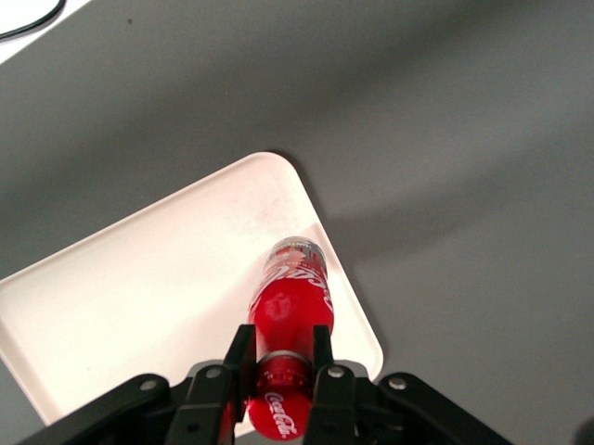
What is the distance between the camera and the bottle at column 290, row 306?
Approx. 18.8 cm
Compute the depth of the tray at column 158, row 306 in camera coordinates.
Approx. 37.5 cm
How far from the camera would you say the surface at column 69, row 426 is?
Approx. 8.9 cm
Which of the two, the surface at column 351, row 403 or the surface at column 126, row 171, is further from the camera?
The surface at column 126, row 171
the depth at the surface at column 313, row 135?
Approx. 34.0 cm
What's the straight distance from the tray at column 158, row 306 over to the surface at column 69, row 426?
Approx. 30.3 cm
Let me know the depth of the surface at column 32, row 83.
Approx. 33.9 cm
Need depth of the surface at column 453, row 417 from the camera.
Approx. 8.7 cm
